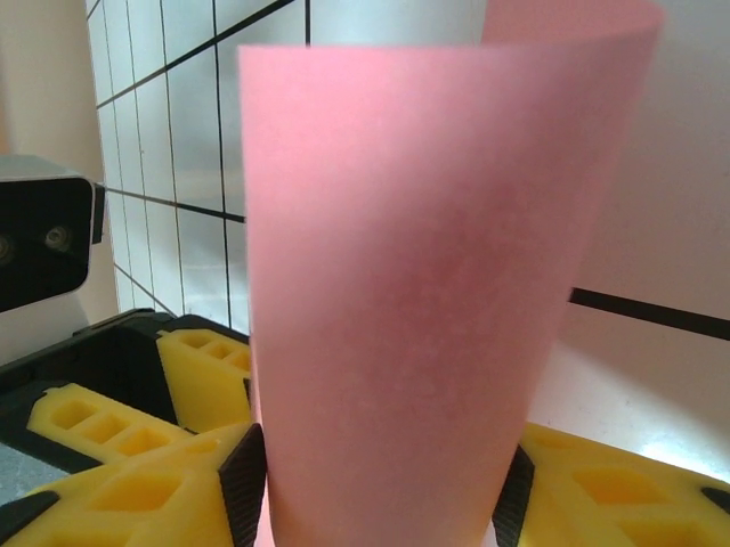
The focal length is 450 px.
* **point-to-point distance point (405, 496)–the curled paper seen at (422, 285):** 3.5 cm.
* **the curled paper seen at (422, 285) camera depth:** 5.0 cm.
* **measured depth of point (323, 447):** 6.5 cm.
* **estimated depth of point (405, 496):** 6.6 cm.
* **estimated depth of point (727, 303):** 8.6 cm.
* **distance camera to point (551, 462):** 7.0 cm.
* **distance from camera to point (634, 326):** 10.0 cm.
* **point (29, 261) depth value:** 13.7 cm.
